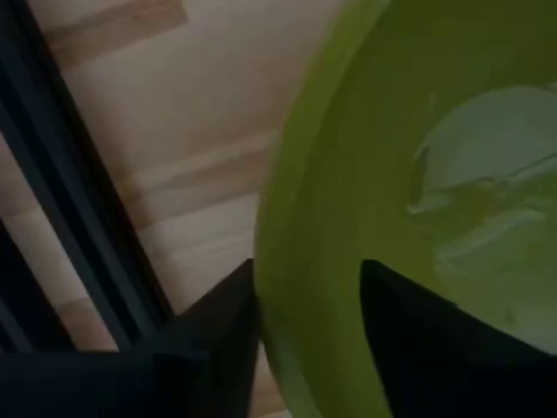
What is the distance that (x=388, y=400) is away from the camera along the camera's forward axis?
8.6cm

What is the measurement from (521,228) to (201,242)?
131 millimetres

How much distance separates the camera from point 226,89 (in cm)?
14.6

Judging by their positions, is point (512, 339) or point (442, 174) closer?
point (512, 339)

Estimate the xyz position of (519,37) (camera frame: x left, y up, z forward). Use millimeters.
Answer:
(-77, 55, 118)

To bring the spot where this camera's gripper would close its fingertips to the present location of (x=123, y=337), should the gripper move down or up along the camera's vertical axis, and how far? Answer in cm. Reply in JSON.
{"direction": "down", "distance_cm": 3.5}

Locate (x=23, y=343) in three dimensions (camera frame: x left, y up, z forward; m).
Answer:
(0.111, -0.059, 0.165)

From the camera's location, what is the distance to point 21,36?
132mm

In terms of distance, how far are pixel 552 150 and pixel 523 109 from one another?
0.066 ft

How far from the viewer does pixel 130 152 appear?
0.506 feet

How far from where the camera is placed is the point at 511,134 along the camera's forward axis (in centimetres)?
13.4

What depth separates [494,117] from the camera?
0.433ft

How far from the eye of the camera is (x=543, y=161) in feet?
0.450

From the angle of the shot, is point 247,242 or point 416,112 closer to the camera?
point 416,112

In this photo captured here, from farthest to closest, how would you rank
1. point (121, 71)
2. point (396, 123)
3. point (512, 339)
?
point (121, 71) > point (396, 123) > point (512, 339)

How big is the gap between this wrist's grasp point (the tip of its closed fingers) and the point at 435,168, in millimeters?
64

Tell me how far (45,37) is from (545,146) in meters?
0.189

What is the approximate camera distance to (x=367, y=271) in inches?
3.89

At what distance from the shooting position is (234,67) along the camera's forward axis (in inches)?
5.66

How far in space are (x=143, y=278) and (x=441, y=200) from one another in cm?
12.6

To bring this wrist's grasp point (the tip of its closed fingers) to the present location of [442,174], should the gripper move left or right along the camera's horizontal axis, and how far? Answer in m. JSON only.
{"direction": "right", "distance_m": 0.049}

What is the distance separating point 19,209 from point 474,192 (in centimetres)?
18.6

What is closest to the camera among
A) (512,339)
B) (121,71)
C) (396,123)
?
(512,339)

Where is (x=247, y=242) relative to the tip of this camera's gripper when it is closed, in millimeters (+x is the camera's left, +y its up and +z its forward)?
(26, 6, 54)

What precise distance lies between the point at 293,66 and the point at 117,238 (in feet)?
0.321

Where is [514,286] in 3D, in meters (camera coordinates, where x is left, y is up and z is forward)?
(-0.098, -0.032, 0.152)
